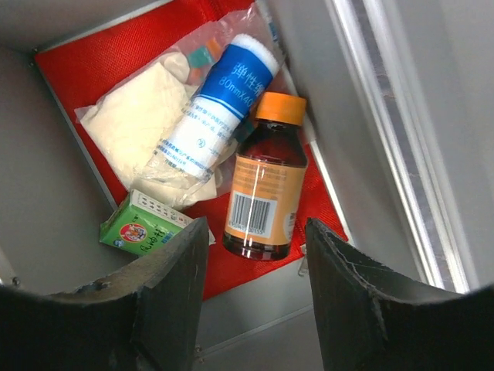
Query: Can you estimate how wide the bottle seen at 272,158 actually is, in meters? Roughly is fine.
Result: ~0.04m
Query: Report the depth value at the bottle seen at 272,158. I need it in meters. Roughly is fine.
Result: ~0.19m
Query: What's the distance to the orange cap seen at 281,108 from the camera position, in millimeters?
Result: ~192mm
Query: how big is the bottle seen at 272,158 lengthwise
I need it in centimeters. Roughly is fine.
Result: ~10cm
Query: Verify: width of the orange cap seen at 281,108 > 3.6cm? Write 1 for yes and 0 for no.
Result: 0
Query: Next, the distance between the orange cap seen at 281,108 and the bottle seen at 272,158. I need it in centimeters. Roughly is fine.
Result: ~3cm
